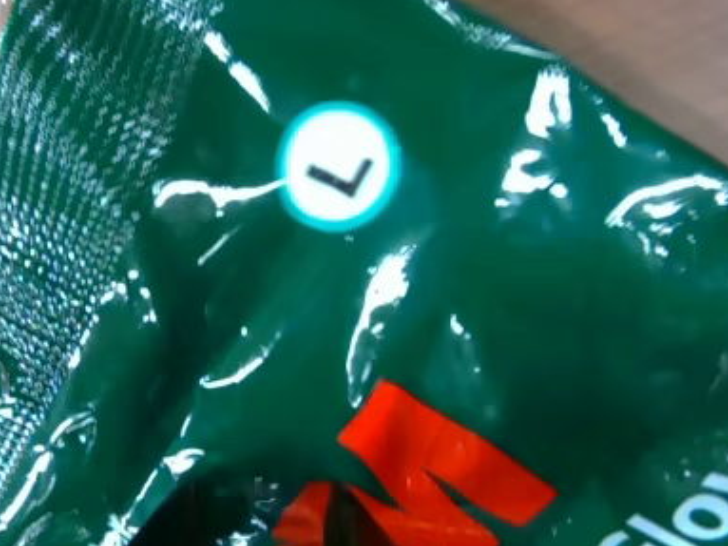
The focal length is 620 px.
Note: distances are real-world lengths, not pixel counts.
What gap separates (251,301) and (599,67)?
0.193 ft

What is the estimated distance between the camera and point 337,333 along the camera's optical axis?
0.307 ft

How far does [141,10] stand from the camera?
0.271 feet

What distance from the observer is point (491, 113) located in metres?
0.089

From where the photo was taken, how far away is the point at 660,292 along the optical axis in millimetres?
95

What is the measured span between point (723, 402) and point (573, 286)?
0.094 feet

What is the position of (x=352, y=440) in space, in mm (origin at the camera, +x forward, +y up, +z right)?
(97, -26, -2)

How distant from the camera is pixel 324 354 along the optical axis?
3.69 inches

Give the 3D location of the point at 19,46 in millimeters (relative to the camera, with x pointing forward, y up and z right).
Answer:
(84, 33, -50)

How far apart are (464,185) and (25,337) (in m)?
0.073

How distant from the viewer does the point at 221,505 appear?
9.8cm

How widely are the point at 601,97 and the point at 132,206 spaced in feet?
0.221

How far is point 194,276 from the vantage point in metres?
0.092

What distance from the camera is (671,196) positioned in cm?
9.2

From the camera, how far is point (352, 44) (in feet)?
0.281

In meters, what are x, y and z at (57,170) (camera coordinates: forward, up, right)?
(0.087, 0.016, -0.046)

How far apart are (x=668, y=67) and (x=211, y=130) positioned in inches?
2.47

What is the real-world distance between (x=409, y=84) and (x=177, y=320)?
49 millimetres
